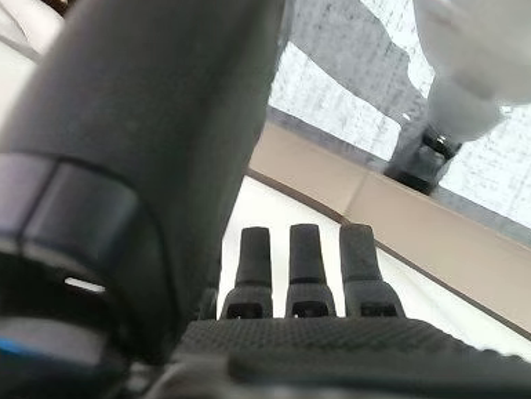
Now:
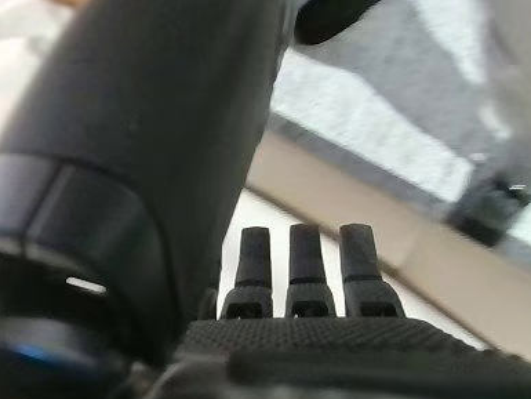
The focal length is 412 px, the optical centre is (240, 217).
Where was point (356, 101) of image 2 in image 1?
[292, 67]
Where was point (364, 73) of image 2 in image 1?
[298, 40]
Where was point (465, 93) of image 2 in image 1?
[391, 56]
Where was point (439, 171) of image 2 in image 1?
[372, 132]
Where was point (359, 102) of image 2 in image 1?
[295, 68]
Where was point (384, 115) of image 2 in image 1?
[318, 80]
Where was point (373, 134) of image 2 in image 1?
[310, 98]
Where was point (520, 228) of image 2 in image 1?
[447, 179]
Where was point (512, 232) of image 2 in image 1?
[441, 183]
